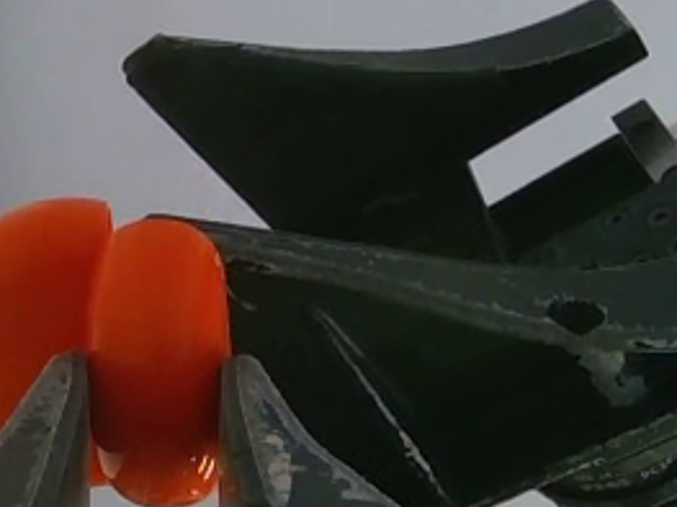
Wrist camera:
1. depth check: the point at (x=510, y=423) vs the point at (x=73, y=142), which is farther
The point at (x=73, y=142) is farther.
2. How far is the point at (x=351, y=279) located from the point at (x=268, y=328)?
I get 1.8 cm.
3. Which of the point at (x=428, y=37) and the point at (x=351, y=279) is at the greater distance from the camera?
Probably the point at (x=428, y=37).
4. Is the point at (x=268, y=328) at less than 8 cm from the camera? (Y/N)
N
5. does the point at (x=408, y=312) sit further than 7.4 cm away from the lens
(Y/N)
Y
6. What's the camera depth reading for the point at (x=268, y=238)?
Looks like 17.7 cm.
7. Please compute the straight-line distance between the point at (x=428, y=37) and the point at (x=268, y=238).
66.0 cm or so.
